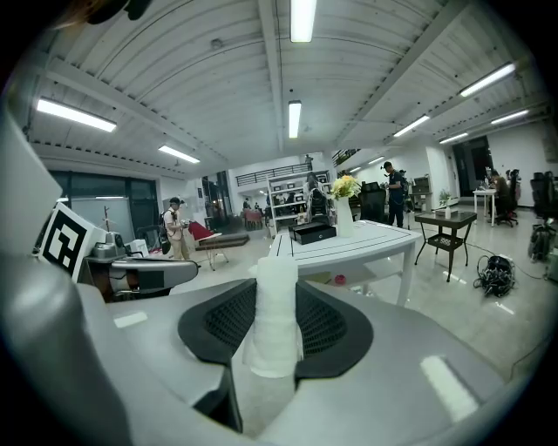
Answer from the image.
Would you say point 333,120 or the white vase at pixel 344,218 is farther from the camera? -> point 333,120
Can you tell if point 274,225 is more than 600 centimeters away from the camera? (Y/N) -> N.
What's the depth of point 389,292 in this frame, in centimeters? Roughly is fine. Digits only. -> 103
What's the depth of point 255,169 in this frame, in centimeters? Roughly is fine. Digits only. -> 465
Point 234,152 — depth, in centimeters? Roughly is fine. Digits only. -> 371
